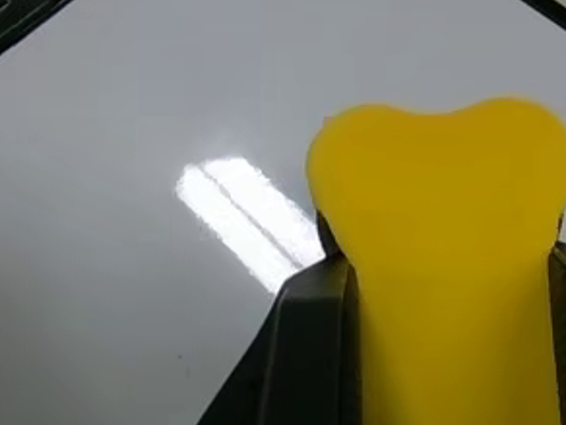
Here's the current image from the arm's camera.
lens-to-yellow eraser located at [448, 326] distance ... 9.2 cm.
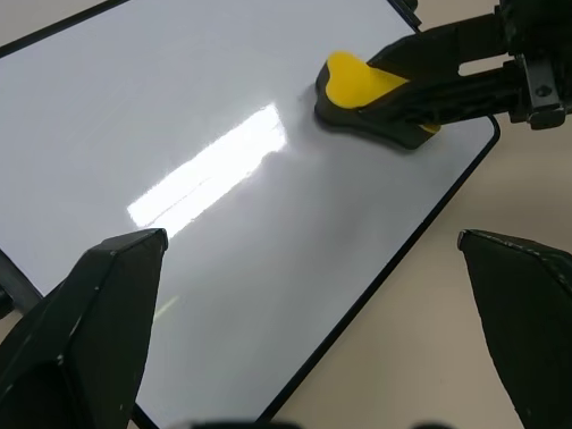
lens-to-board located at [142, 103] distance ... 21.0 cm.
